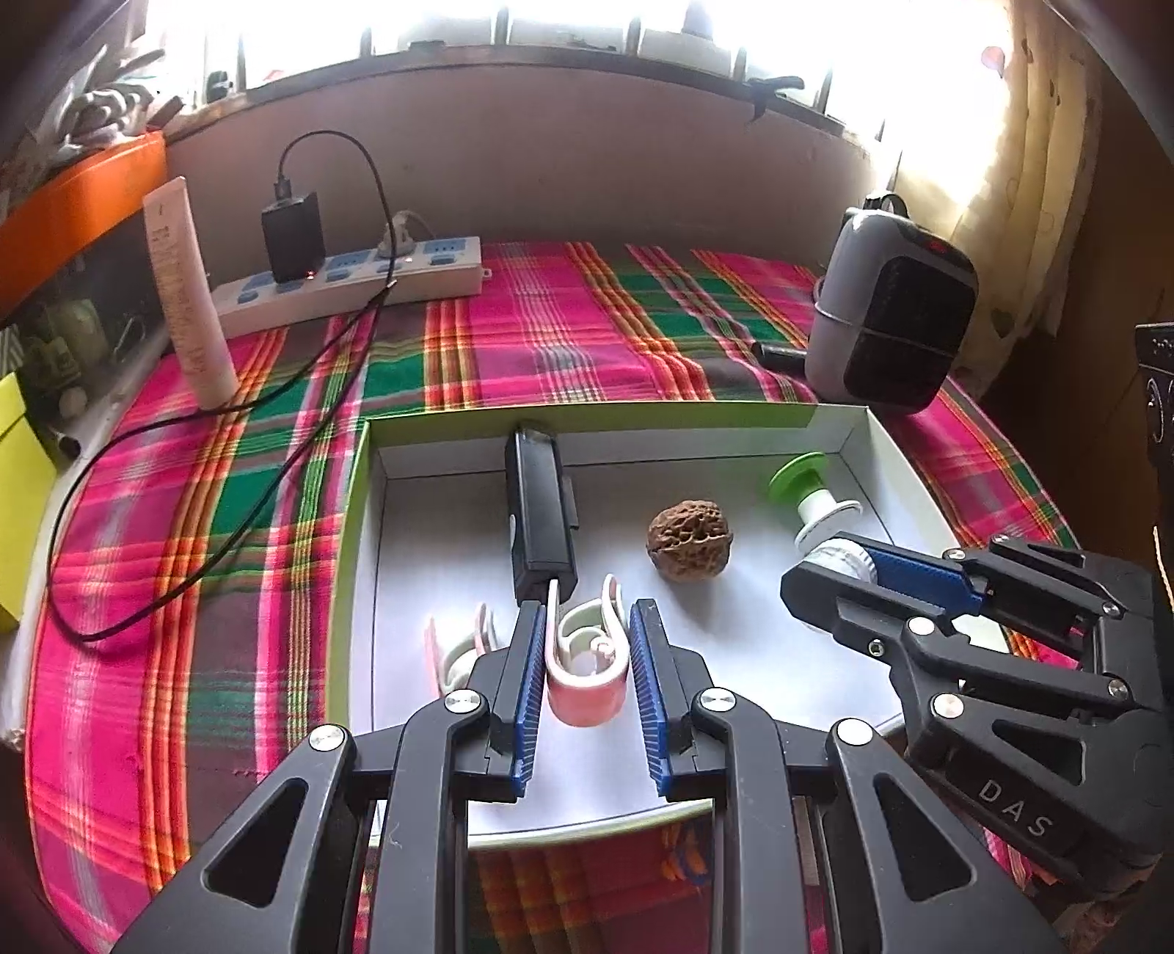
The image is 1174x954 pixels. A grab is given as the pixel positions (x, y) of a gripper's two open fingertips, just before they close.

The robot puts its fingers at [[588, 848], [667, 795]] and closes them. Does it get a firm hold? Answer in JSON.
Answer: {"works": false, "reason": "too_narrow"}

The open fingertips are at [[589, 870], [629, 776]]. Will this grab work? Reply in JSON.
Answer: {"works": true}

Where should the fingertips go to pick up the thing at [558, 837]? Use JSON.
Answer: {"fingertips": [[577, 787], [594, 871]]}

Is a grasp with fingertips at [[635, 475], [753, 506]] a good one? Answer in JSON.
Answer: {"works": false, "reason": "misses"}

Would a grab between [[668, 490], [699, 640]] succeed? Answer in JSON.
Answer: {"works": true}

